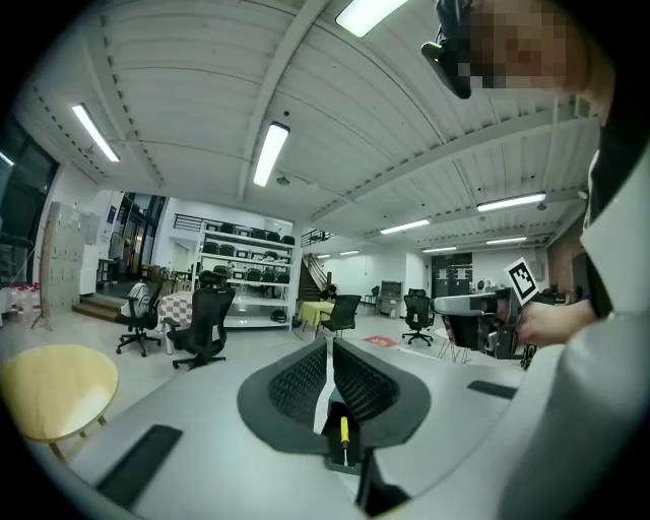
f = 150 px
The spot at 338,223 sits 4.68 m from the camera.
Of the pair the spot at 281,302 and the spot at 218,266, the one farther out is the spot at 281,302.
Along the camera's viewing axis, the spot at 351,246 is 5.64 m out.
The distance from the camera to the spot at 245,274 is 2.92 m.
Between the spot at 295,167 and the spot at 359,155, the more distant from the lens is the spot at 295,167.
